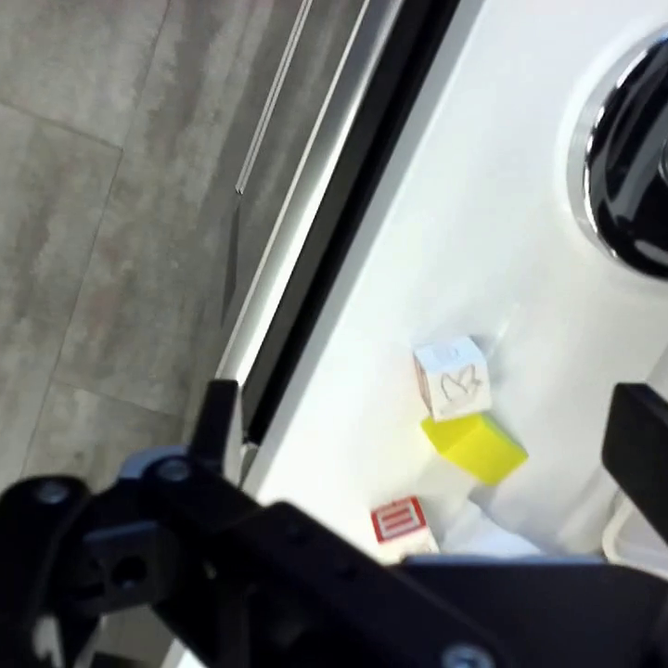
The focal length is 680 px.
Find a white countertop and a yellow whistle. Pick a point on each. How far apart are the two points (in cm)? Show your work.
White countertop: pixel (576, 342), depth ≈ 36.3 cm
Yellow whistle: pixel (475, 446), depth ≈ 36.1 cm
Offset across the image ≈ 7.7 cm
Depth offset = 36.3 − 36.1 = 0.2 cm
Total distance = √(offset across the image² + depth offset²) = √(7.7² + 0.2²) = 7.7 cm
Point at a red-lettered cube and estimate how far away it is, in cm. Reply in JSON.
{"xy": [398, 520], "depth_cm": 38.0}
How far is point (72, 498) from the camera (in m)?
0.11
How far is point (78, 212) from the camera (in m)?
1.17
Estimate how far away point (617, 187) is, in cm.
32.2
